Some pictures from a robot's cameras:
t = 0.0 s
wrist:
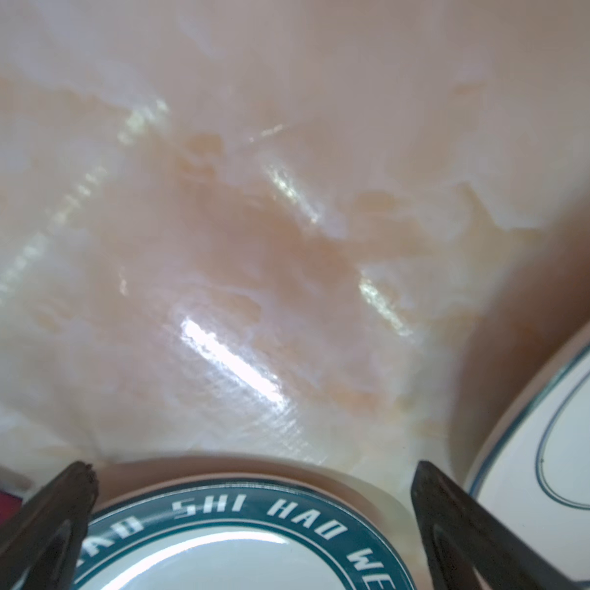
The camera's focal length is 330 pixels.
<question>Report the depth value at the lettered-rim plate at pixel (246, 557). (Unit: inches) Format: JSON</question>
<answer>{"answer_in": 4.8}</answer>
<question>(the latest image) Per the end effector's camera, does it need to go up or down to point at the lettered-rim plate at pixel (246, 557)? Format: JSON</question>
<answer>{"answer": "down"}</answer>
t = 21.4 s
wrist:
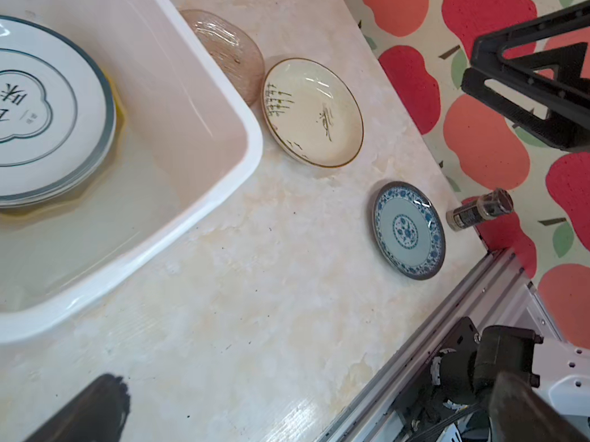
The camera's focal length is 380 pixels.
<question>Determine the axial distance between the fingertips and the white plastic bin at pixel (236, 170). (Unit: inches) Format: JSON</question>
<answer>{"answer_in": 8.2}</answer>
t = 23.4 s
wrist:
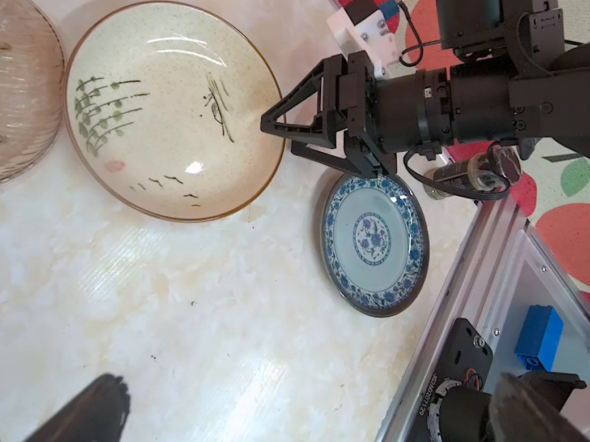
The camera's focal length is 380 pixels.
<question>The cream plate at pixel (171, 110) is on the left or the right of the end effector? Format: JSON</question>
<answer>{"answer": "left"}</answer>
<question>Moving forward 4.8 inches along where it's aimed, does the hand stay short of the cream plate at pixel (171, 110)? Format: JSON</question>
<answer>{"answer": true}</answer>
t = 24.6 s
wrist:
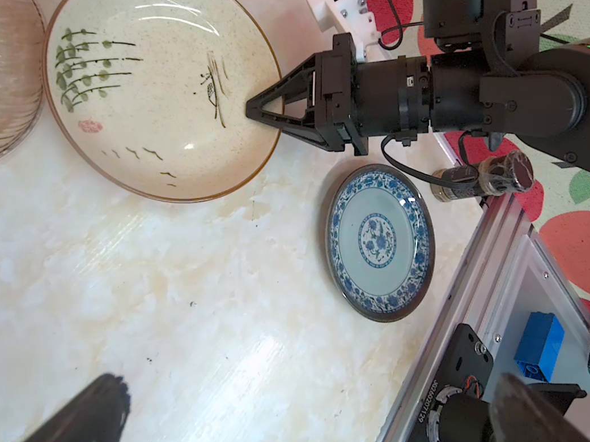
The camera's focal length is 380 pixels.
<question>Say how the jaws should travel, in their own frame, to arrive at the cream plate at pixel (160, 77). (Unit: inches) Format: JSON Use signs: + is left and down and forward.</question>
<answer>{"left_in": 4.6, "down_in": -0.6, "forward_in": 10.0}</answer>
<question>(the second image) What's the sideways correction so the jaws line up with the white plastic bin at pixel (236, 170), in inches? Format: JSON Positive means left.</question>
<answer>{"left_in": 2.1}</answer>
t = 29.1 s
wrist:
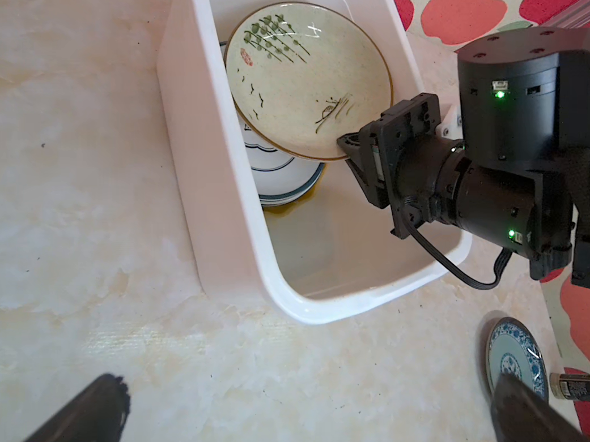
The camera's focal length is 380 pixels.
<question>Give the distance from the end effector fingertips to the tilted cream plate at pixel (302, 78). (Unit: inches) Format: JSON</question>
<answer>{"answer_in": 13.7}</answer>
